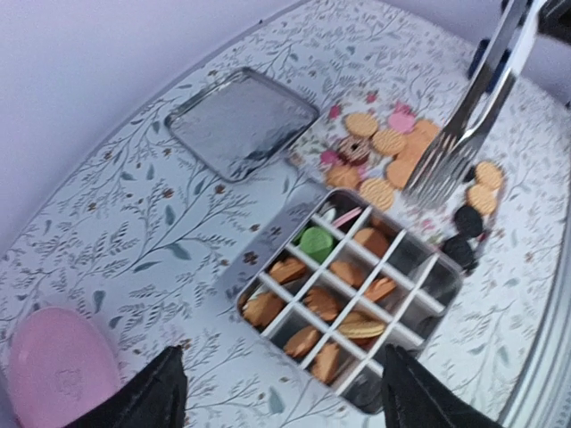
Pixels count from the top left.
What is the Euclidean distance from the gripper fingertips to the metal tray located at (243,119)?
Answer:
approx 16.0 inches
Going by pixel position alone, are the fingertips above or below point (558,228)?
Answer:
below
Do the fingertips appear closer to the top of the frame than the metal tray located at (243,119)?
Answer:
no
